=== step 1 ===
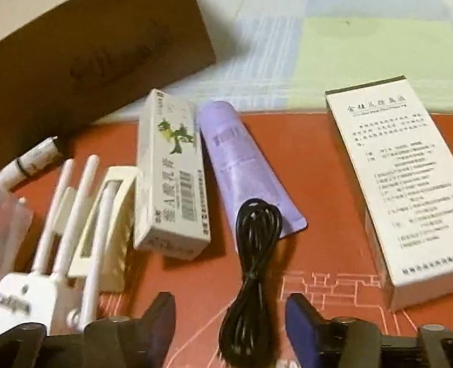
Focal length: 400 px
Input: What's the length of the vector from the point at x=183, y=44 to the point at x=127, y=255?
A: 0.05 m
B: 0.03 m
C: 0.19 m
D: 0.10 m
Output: C
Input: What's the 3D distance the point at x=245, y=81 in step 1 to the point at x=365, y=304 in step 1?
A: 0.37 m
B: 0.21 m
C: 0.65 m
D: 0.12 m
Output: B
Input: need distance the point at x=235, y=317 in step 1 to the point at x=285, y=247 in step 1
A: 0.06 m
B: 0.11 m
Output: A
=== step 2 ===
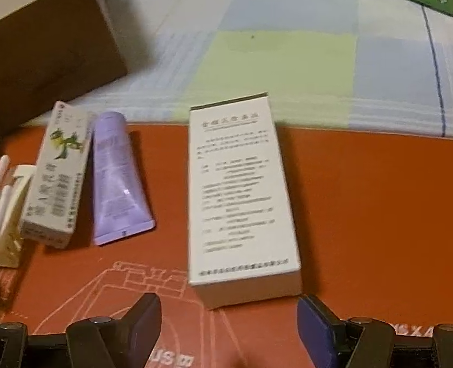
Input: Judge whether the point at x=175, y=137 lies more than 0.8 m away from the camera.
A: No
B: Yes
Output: A
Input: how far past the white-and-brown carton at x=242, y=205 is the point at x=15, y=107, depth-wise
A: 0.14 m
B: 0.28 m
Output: A
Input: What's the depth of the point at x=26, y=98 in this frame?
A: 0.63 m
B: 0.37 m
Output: B
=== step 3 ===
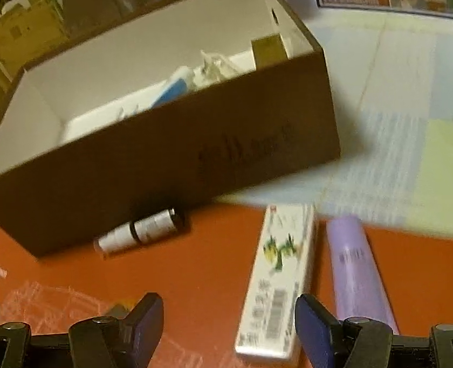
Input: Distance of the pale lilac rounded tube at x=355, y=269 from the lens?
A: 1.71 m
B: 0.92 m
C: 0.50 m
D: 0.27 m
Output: D
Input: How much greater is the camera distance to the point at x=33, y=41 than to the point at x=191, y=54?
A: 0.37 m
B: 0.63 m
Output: B
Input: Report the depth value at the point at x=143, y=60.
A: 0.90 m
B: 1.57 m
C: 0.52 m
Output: C
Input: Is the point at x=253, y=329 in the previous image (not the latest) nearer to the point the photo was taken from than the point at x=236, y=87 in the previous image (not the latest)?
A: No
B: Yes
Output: B
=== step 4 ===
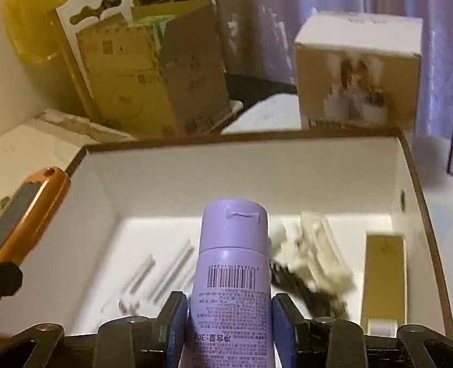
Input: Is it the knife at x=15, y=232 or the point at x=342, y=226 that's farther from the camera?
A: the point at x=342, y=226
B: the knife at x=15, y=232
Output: A
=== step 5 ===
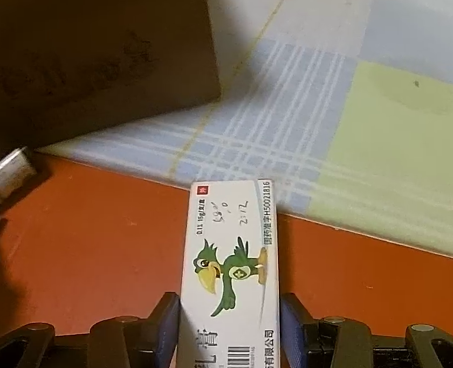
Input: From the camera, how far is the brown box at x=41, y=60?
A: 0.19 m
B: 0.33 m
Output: A
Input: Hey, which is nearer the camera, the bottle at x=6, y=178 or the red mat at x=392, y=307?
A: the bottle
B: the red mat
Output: B
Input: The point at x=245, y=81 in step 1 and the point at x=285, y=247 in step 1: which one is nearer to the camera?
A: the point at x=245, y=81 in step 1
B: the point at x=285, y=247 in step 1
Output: B
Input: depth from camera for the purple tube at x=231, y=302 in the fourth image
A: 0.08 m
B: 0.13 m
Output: B
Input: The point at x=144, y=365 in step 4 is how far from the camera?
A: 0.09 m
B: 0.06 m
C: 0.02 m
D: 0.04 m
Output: A
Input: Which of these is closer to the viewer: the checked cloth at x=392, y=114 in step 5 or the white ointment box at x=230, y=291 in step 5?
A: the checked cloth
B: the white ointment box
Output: B
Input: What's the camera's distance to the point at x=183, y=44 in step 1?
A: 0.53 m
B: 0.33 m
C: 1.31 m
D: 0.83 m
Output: B
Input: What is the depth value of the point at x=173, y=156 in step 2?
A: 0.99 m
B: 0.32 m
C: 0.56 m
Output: B
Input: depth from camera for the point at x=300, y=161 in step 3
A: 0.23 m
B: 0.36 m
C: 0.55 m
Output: B
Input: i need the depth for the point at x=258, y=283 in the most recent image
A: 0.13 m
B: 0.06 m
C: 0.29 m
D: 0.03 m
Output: A
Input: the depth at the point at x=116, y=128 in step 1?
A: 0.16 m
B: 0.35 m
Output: B
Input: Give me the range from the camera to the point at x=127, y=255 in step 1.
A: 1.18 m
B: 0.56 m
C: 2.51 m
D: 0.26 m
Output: D
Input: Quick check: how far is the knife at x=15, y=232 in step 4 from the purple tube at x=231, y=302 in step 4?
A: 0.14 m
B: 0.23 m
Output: A
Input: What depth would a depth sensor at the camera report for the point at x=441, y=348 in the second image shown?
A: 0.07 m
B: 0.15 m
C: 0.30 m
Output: A
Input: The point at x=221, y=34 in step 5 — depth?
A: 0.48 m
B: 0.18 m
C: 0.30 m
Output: C
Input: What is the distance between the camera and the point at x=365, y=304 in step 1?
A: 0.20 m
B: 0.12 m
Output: A
